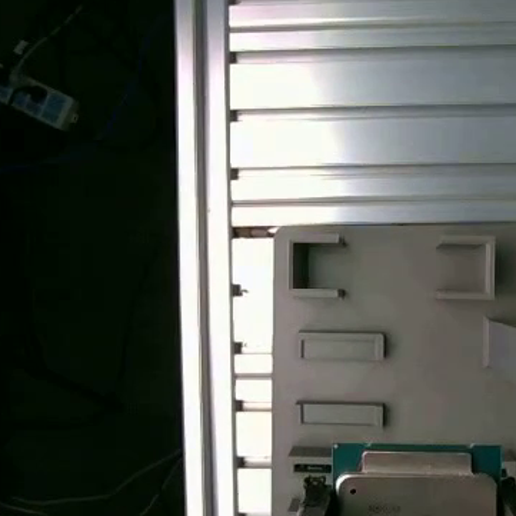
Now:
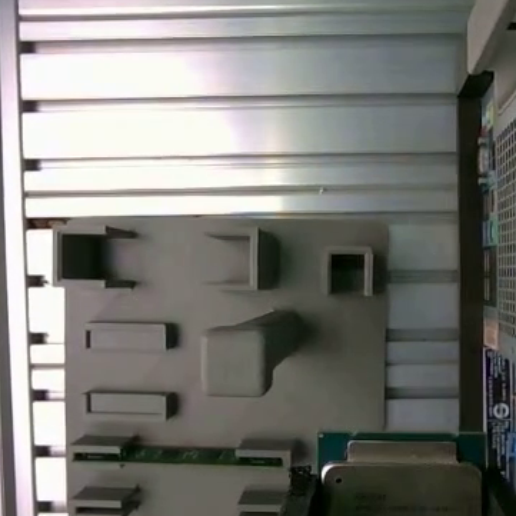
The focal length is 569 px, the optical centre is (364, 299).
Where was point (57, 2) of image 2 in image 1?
[271, 13]
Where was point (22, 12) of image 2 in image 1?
[232, 23]
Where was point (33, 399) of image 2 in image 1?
[235, 409]
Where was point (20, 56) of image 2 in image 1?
[229, 66]
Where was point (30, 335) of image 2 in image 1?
[233, 344]
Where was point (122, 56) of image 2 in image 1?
[332, 65]
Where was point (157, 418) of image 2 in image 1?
[372, 429]
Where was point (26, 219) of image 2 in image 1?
[231, 228]
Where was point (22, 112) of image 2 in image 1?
[229, 121]
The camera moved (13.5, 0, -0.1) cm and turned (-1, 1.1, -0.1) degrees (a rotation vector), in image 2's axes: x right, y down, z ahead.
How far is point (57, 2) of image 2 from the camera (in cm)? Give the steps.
Match in image 1: (271, 13)
Lens distortion: too large to triangulate
Depth by eye ≈ 38.0 cm
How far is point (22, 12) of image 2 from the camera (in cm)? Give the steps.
Match in image 1: (232, 23)
Lens distortion: too large to triangulate
Depth by eye ≈ 38.1 cm
